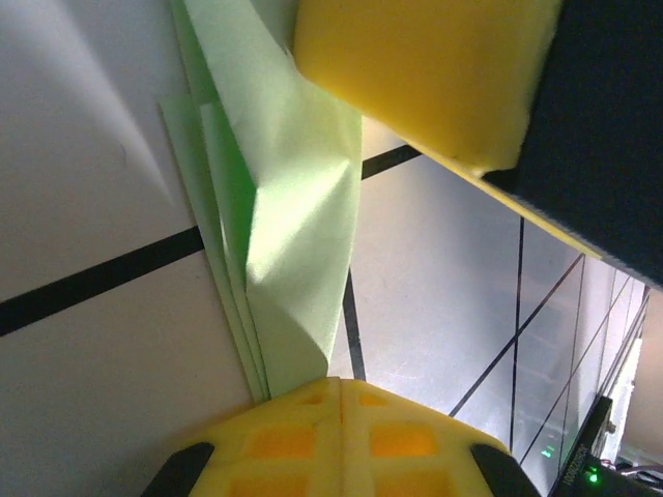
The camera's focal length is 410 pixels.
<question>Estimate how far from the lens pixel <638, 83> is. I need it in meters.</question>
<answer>approx. 0.045 m</answer>
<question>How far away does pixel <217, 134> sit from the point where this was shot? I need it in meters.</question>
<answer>approx. 0.063 m</answer>
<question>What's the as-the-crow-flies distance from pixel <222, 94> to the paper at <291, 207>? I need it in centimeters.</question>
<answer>approx. 2.3 cm</answer>
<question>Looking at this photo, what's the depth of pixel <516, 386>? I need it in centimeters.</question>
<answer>approx. 20.0 cm</answer>
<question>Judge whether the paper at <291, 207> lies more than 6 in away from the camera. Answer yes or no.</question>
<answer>no</answer>
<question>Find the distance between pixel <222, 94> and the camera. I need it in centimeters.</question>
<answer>approx. 6.2 cm</answer>
